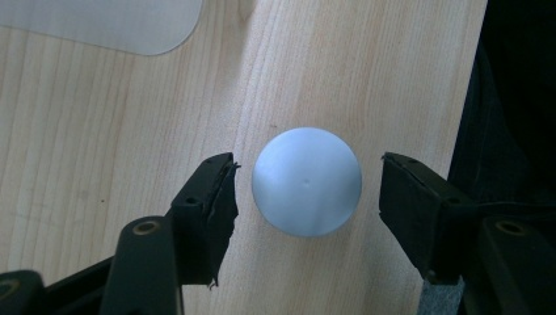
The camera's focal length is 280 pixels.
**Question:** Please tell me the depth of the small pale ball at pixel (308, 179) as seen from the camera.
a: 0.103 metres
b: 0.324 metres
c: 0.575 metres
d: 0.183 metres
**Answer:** a

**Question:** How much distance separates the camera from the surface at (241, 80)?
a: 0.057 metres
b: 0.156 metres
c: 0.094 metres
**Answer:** b

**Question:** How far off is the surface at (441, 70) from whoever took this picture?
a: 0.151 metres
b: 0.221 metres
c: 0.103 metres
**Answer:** a

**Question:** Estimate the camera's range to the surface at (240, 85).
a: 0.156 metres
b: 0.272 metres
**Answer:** a

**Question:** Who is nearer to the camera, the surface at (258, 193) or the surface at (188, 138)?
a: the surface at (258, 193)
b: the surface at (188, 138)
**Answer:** a

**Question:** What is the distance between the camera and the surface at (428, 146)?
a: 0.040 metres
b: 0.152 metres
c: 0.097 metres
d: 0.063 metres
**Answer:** b

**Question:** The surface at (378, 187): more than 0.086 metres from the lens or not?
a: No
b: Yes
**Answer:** b

